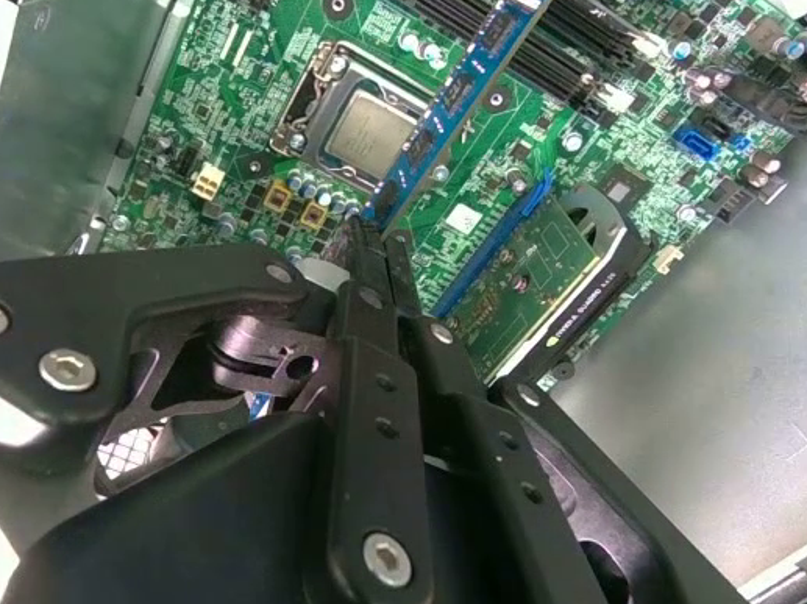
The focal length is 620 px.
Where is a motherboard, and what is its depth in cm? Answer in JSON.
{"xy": [322, 42], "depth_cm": 24.3}
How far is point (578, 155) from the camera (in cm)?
26.7
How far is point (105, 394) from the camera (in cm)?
7.4
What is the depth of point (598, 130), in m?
0.261
